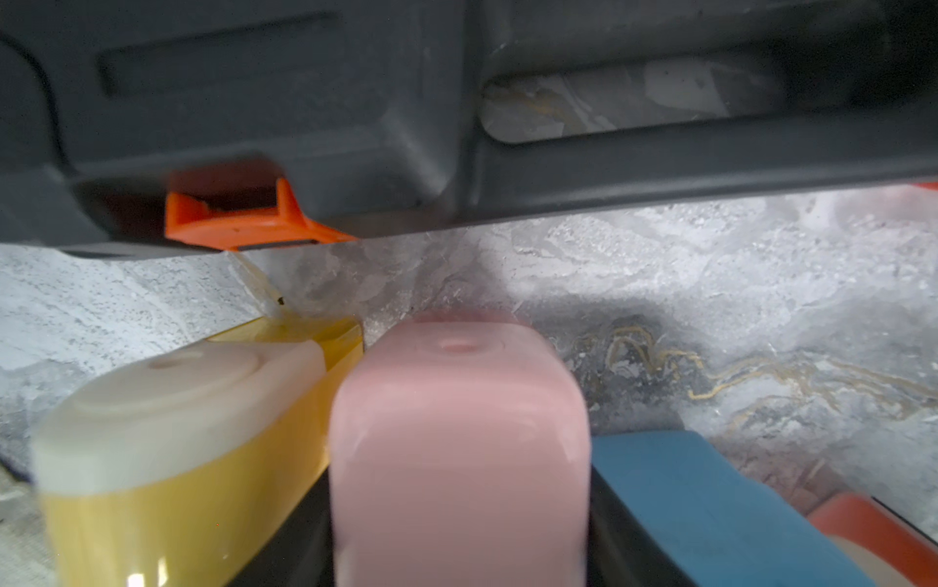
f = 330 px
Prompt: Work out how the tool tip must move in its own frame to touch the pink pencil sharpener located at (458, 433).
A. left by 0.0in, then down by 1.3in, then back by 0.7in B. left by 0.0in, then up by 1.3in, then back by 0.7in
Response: B. left by 0.0in, then up by 1.3in, then back by 0.7in

